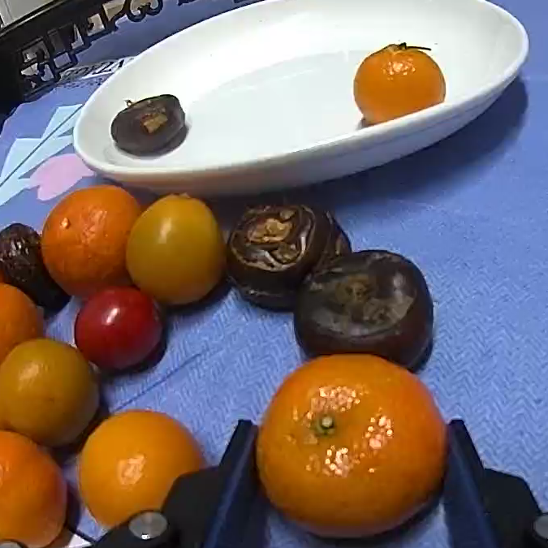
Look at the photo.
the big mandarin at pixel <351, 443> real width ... 4.3 centimeters
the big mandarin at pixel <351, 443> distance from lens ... 10.1 centimeters
